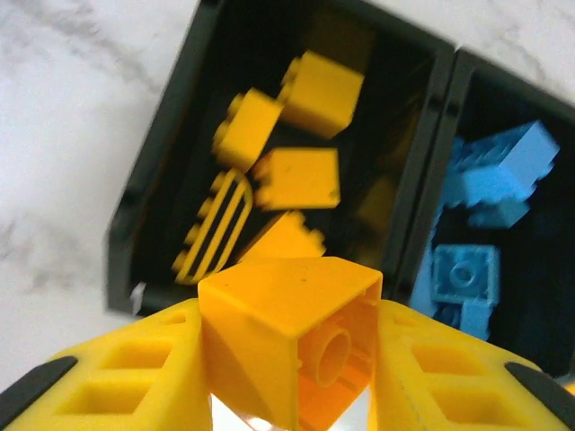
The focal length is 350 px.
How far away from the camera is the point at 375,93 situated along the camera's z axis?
0.694ft

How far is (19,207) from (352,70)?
20.4 cm

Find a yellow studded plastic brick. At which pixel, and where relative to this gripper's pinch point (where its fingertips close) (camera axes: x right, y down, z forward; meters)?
(270, 306), offset (-0.004, -0.010, -0.021)

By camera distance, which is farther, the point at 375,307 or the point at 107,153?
the point at 107,153

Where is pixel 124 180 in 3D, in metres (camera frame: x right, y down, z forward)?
(-0.096, -0.020, 0.208)

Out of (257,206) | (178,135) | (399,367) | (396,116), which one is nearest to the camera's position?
(399,367)

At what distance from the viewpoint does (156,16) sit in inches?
8.55

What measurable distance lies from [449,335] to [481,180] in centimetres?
13.1

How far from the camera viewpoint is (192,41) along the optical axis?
0.143 m

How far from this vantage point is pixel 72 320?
0.648ft

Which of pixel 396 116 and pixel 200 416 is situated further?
pixel 396 116

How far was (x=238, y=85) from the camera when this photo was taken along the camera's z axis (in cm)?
22.1

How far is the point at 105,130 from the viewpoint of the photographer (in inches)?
8.14

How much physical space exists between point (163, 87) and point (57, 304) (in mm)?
141

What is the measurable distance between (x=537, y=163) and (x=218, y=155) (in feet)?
0.520

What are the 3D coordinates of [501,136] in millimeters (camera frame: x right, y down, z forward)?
(115, -42, 187)

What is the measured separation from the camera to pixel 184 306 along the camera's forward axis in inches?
3.44

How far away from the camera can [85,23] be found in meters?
0.207
